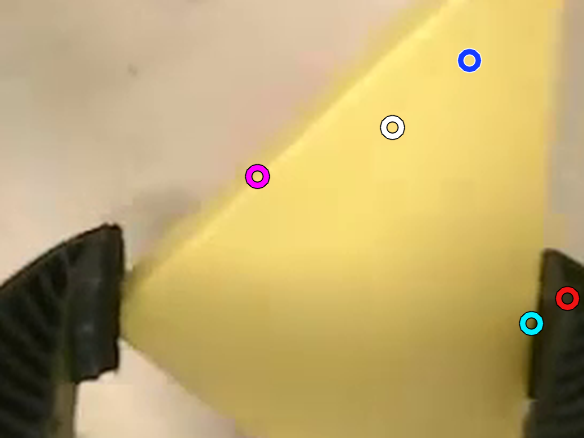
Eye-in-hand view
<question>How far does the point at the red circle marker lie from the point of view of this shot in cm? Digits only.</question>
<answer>11.3</answer>
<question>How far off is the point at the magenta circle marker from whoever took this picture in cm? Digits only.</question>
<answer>10.9</answer>
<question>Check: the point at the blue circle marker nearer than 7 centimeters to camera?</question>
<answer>no</answer>
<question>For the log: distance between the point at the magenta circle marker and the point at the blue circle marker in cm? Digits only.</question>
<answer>2.7</answer>
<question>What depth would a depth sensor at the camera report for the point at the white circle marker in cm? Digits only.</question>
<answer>10.8</answer>
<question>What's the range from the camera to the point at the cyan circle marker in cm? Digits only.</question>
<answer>11.8</answer>
